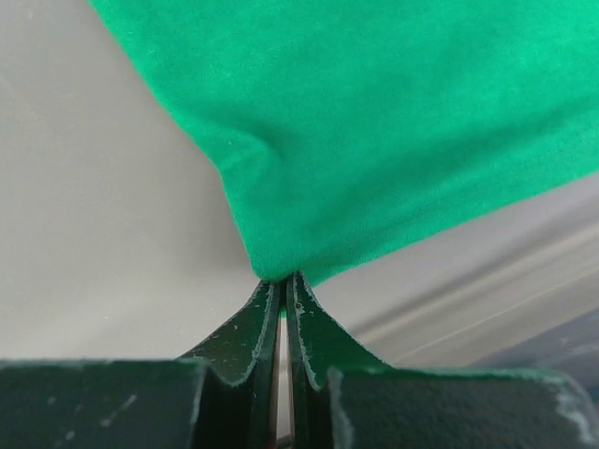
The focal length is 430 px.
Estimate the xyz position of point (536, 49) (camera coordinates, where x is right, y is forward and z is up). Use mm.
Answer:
(76, 135, 56)

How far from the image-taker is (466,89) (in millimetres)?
138

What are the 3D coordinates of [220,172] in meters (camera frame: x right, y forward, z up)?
(-0.025, 0.136, 0.016)

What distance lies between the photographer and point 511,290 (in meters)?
0.19

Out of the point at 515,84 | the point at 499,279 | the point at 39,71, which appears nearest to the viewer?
the point at 39,71

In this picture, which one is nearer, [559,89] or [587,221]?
[559,89]

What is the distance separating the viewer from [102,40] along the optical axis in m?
0.11

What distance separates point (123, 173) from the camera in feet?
0.42

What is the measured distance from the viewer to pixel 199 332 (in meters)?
0.17

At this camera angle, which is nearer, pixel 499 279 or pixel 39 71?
pixel 39 71

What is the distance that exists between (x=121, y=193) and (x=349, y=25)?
0.281ft

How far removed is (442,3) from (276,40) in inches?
1.98

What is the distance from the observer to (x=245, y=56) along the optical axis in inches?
4.79

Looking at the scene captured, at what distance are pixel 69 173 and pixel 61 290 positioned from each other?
47 millimetres

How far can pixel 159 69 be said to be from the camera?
11.8 centimetres

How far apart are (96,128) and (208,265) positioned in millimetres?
60

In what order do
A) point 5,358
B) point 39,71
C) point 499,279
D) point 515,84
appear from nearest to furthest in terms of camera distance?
1. point 39,71
2. point 515,84
3. point 5,358
4. point 499,279

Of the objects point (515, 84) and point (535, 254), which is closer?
point (515, 84)

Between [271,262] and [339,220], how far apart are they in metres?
0.03

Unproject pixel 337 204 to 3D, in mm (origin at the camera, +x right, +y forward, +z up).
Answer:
(13, 149, 7)

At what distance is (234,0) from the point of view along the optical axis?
0.11 metres

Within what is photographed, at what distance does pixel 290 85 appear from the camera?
128 mm
